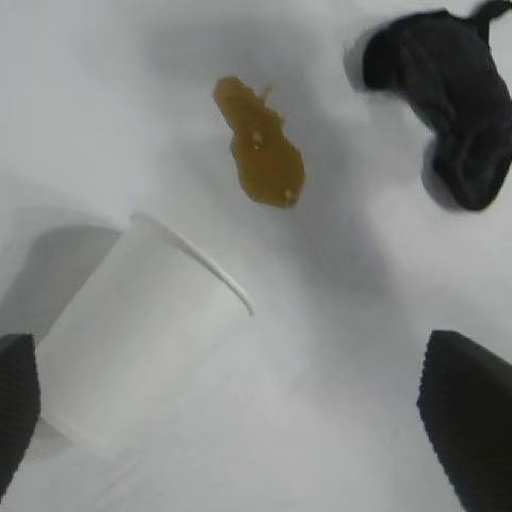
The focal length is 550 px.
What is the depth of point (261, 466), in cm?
29.0
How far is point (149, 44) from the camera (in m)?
0.283
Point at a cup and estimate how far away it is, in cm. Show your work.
Pixel: (155, 308)
Edges: (50, 423), (203, 253)
Apparent size = √((203 - 50)² + (423 - 253)²) = 229 px
Physical size ≈ 7.8 cm
Depth = focal length × physical size / apparent size = 550 × 7.8 / 229 = 18.7 cm
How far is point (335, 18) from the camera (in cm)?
34.3
